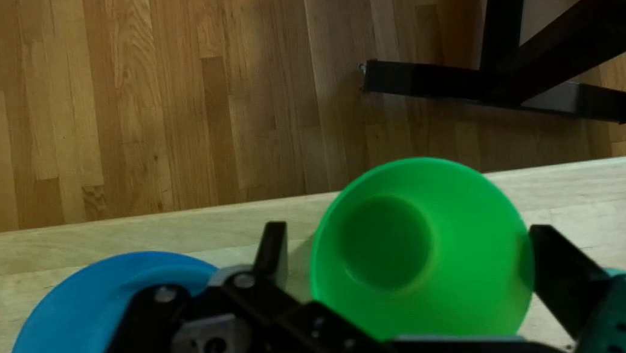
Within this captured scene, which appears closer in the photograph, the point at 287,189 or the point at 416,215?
the point at 416,215

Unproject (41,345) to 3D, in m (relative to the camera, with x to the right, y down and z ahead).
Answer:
(-0.119, 0.074, 0.195)

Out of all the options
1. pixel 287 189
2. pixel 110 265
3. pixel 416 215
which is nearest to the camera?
pixel 110 265

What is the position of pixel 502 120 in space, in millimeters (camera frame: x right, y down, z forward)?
(483, -141, 1127)

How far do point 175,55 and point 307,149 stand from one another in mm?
413

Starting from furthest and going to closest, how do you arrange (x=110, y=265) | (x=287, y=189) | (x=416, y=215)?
(x=287, y=189) → (x=416, y=215) → (x=110, y=265)

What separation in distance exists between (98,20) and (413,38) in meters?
0.80

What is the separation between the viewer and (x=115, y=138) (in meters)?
1.14

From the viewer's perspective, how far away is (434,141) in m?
1.13

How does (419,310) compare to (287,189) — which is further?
(287,189)

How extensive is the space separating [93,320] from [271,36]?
1013mm

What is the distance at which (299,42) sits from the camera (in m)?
1.14

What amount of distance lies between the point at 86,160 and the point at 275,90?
1.683 feet

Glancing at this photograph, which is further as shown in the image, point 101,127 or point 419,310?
point 101,127

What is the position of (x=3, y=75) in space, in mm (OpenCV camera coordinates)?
(-789, -256, 1157)

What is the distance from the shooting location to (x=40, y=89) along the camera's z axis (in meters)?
1.15

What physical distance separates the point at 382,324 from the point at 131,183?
1.05m

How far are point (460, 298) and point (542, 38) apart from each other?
26.93 inches

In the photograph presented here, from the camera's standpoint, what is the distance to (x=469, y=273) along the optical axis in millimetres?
189

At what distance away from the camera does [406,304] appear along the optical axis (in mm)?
217

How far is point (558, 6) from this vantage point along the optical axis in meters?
1.12

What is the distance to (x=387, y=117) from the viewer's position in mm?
1128

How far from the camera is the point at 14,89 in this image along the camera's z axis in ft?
3.79
